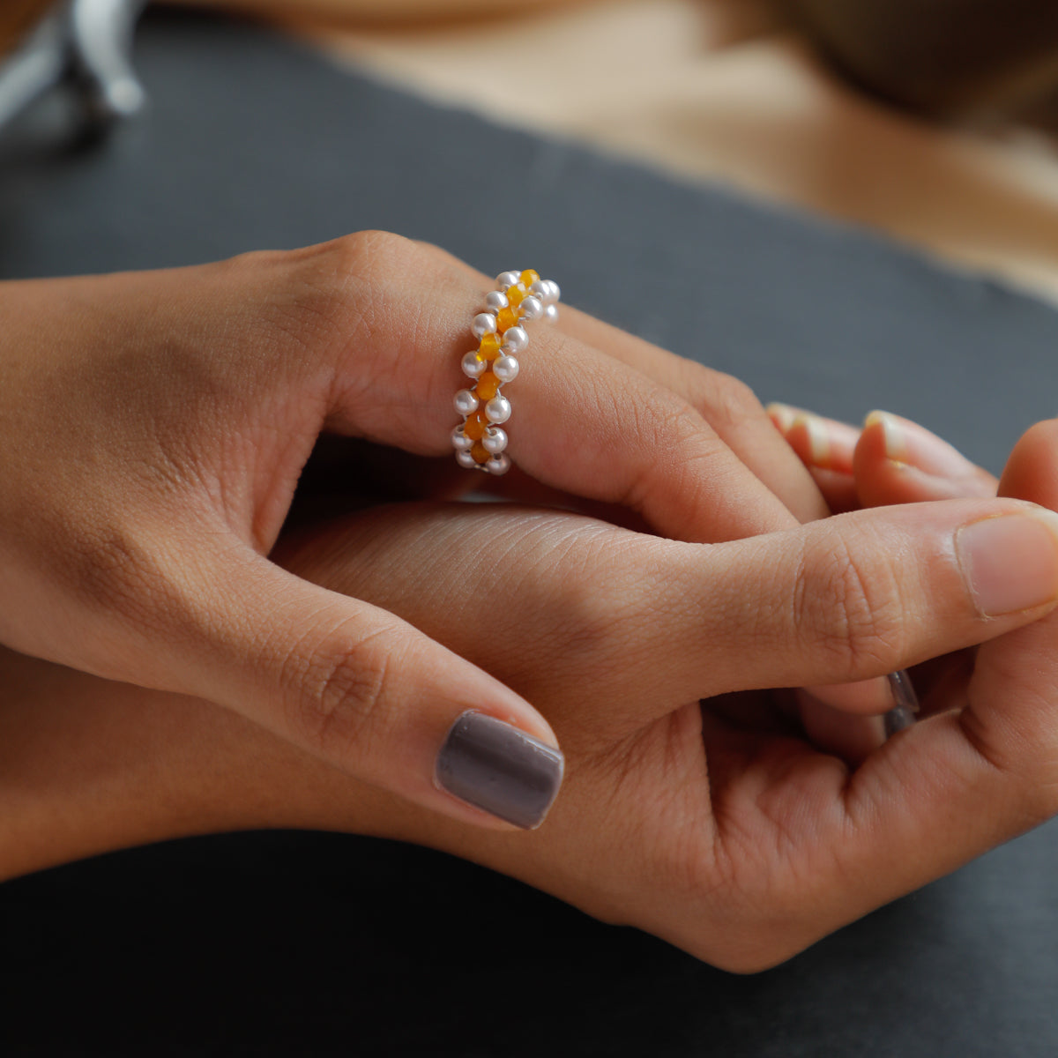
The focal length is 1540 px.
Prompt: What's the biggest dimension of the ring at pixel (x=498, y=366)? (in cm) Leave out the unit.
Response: 2.1

